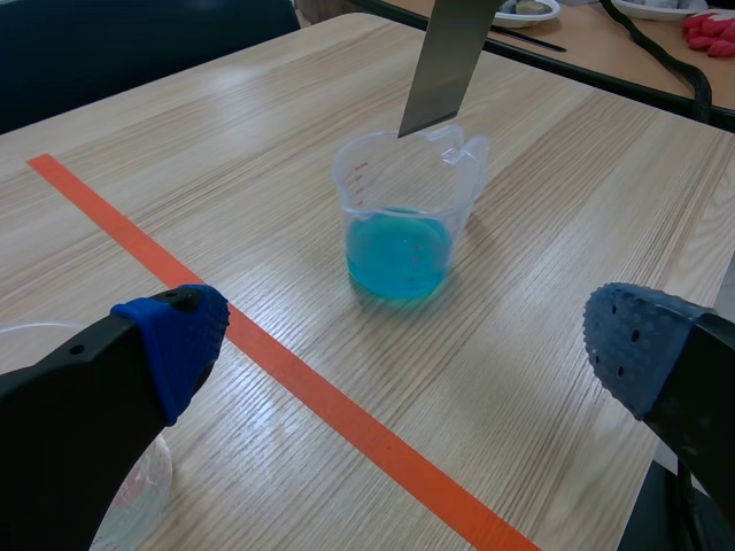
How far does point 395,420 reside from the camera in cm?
25.8

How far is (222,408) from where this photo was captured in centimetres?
25.8

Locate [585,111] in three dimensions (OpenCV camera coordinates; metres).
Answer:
(0.248, -0.201, 0.519)

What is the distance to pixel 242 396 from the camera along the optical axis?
10.38 inches

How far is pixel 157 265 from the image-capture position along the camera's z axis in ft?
1.084

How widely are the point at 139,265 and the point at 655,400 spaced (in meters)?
0.334

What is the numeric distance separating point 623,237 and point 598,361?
320mm

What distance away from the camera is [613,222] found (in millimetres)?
387

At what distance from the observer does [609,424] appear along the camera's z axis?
261 mm

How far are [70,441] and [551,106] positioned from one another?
1.879ft

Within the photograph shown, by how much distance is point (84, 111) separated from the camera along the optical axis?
0.472 meters

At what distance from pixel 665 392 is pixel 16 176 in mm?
496

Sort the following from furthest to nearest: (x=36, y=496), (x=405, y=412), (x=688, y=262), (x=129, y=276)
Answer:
1. (x=688, y=262)
2. (x=129, y=276)
3. (x=405, y=412)
4. (x=36, y=496)

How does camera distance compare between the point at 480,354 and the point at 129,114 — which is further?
the point at 129,114

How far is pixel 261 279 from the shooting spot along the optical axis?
325mm

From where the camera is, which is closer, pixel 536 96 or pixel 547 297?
pixel 547 297

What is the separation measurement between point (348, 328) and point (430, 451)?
95mm

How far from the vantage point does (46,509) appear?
0.215ft

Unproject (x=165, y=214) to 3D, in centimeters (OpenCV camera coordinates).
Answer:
(-16.9, -5.8, 36.9)

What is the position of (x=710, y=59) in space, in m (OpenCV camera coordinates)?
(0.481, -0.321, 0.634)

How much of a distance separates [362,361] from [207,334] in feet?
0.619

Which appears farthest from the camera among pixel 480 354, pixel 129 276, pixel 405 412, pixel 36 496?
pixel 129 276

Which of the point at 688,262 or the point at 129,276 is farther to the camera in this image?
the point at 688,262
